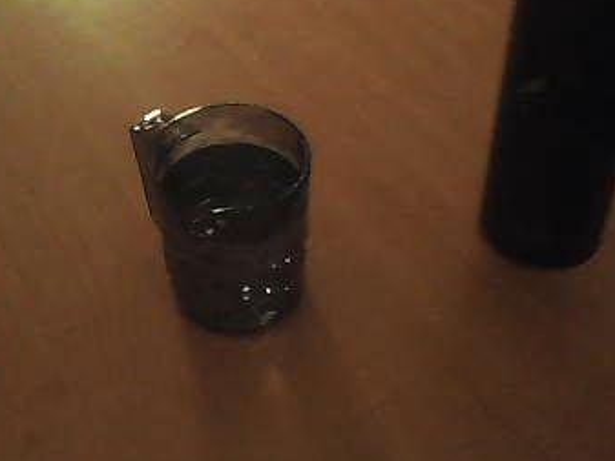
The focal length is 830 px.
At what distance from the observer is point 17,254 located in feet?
1.595

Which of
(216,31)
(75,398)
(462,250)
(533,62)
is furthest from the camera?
(216,31)

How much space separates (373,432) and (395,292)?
89 millimetres

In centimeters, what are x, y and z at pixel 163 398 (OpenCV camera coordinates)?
(-7.3, 8.5, 42.3)

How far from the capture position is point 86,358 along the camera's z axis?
438 millimetres

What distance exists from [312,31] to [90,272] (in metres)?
0.271

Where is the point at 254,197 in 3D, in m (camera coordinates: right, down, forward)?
(-0.029, -0.018, 0.445)

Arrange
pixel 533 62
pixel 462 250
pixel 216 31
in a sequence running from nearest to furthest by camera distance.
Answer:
pixel 533 62
pixel 462 250
pixel 216 31

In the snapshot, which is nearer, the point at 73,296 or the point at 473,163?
the point at 73,296

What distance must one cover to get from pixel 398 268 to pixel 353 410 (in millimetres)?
98

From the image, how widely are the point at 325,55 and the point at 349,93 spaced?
1.87 inches

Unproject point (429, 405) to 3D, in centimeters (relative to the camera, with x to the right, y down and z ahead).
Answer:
(6.2, 8.9, 42.0)

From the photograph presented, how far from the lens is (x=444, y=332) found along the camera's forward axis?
45.1cm

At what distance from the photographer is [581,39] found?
1.135 feet

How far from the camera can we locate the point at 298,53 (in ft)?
2.027

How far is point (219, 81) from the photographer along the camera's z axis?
59.5 centimetres

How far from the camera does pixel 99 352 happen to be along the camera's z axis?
440mm

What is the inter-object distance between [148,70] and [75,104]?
0.060 metres

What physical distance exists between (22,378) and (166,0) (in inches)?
13.80

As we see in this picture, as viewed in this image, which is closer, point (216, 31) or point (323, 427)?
point (323, 427)

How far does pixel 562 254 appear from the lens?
431 mm

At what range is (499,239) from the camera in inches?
17.53

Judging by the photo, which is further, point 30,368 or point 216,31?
point 216,31
